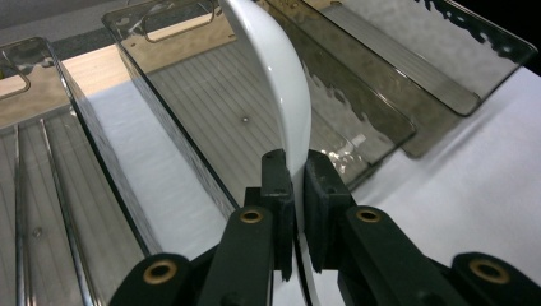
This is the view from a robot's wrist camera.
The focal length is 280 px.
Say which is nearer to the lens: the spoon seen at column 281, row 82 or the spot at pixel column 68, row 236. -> Going with the spoon seen at column 281, row 82.
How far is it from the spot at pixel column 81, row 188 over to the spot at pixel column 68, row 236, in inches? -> ~1.7 in
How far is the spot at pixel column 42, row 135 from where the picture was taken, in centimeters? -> 26.7 cm from the camera.
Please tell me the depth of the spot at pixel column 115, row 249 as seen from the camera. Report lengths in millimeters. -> I'd say 220 mm.
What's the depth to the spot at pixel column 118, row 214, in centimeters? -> Around 23.4 cm.
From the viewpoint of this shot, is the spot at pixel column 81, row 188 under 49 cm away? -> yep
